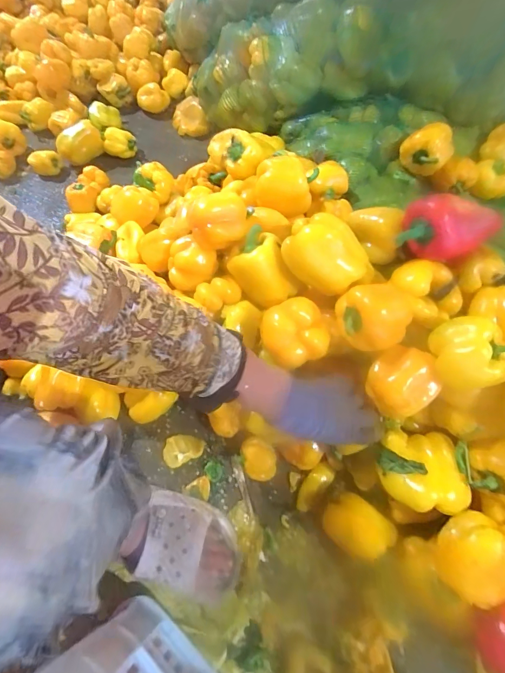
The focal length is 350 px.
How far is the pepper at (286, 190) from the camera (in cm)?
52.7
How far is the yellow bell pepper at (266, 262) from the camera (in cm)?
49.8
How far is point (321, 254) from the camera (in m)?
0.419
